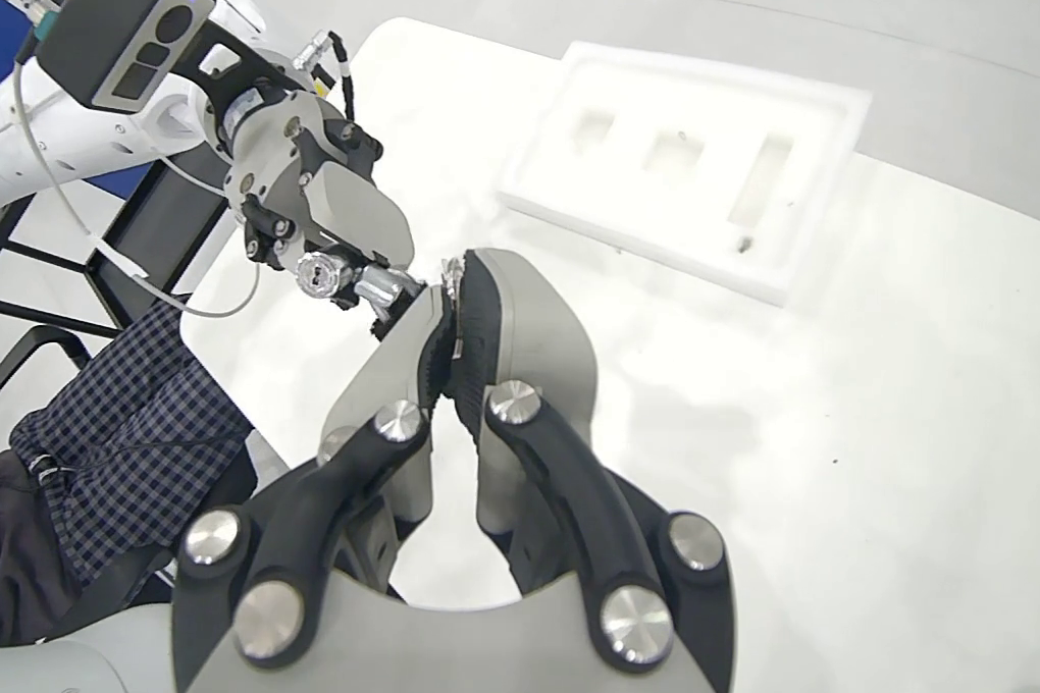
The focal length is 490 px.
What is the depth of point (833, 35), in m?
1.087
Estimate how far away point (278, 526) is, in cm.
6.7
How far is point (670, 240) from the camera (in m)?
0.451
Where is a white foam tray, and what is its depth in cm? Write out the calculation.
Location: (690, 164)
Edge pixels: (552, 101), (827, 200)
Size in the image = sqrt((827 - 552)^2 + (200 - 101)^2) = 292 px
Physical size: about 29.5 cm
Distance = focal length * physical size / size in the image = 490 * 29.5 / 292 = 49.5 cm
